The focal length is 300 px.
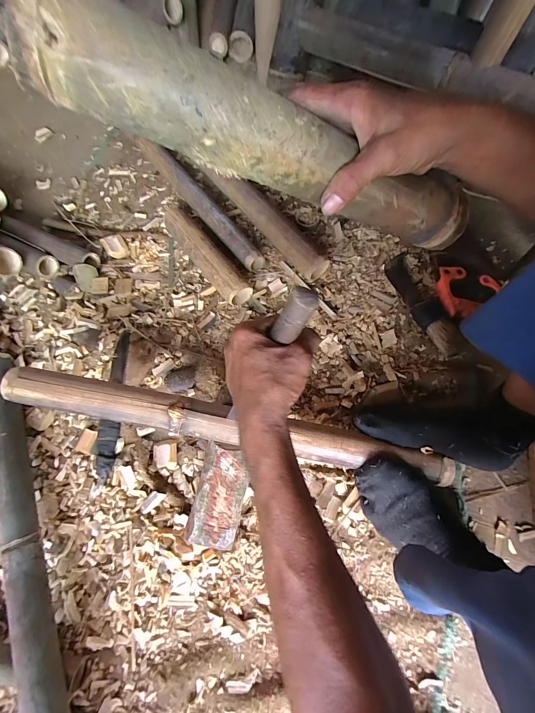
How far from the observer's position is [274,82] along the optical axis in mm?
617

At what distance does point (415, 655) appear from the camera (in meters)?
0.401

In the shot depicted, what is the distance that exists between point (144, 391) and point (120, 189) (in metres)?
0.571

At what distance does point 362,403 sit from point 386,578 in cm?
25.7

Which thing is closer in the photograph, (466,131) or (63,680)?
(466,131)

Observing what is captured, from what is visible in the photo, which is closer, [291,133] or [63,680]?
[291,133]

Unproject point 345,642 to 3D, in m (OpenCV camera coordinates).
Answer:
(0.048, 0.174, 0.182)

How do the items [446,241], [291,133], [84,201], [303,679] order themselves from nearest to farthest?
[303,679] → [291,133] → [446,241] → [84,201]

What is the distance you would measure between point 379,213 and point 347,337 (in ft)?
0.960

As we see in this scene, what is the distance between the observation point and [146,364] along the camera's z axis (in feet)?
1.813

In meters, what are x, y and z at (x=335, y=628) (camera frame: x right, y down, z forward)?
(0.042, 0.169, 0.185)

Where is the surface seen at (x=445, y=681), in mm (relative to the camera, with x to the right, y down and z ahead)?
(235, 429, 393)

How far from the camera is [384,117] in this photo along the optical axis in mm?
242

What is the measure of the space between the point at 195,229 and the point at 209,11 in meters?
0.701

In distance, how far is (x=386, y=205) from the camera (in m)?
0.299

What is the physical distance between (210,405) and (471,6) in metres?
0.883

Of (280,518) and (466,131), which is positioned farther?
(466,131)

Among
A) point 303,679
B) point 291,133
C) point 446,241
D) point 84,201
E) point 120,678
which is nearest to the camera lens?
point 303,679

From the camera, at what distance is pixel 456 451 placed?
434 millimetres

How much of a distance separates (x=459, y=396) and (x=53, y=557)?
0.701 meters

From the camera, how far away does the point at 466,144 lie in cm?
25.8

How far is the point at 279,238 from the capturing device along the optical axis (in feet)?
1.985

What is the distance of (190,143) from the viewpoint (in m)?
0.228
